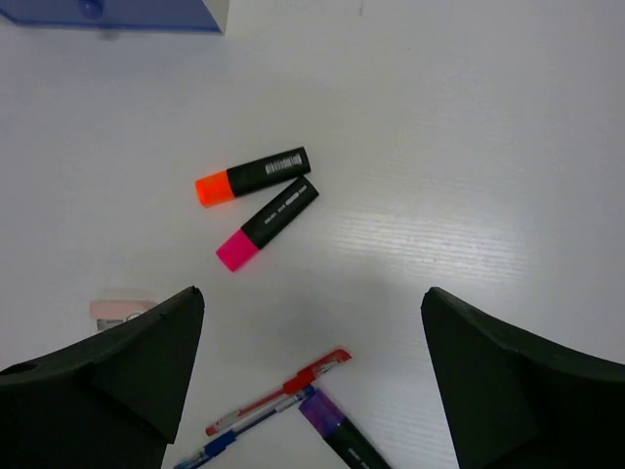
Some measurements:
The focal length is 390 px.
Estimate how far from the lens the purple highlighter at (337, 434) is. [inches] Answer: 12.6in
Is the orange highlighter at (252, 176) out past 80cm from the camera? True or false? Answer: false
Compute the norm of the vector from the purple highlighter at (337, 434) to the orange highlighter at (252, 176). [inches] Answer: 9.1in
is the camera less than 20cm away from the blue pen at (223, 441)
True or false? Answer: false
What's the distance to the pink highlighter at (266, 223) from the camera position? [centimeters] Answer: 33.6cm
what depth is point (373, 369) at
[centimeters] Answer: 33.3cm
